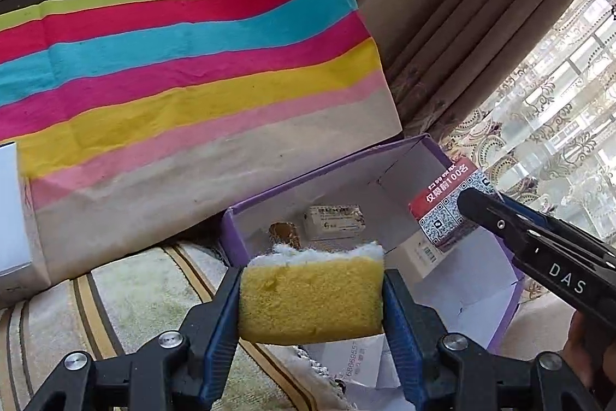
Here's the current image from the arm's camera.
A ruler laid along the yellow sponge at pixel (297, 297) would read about 1.8 inches.
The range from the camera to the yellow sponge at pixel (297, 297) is 3.9 inches.
